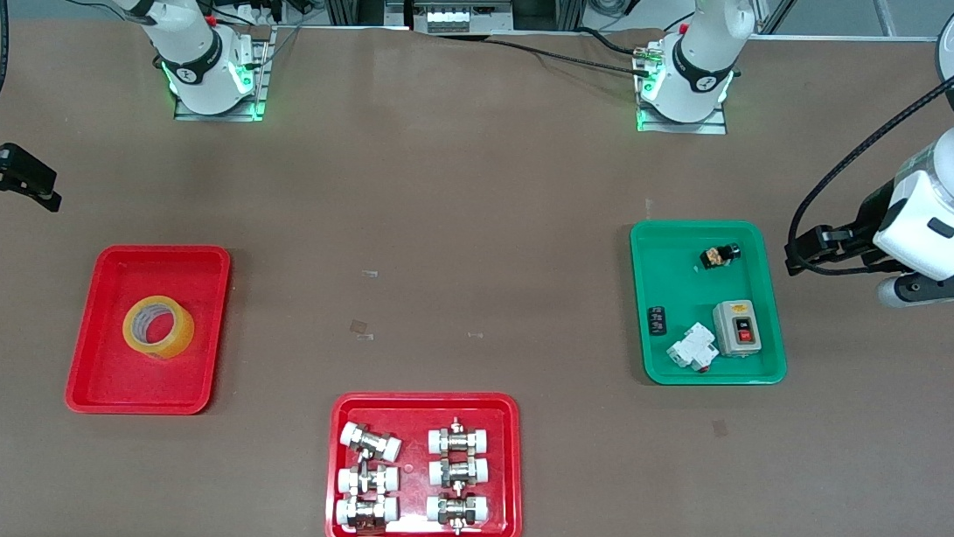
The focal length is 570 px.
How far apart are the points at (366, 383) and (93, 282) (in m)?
0.579
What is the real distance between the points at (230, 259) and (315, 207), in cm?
20.2
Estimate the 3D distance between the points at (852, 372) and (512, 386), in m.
0.645
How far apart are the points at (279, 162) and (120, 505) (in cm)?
73.4
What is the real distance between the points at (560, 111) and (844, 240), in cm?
79.0
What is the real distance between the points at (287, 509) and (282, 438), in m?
0.124
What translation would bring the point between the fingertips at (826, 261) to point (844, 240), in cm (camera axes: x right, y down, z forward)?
-4.2, -1.5, -9.0
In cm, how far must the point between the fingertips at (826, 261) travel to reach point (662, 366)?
42.6
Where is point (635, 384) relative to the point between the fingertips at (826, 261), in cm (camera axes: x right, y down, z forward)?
-10.2, 19.4, 38.3
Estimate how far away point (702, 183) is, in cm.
121.0
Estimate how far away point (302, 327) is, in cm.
111.0
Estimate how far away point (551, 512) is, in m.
1.000
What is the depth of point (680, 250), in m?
1.161
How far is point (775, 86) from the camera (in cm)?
129.2
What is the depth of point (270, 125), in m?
1.263
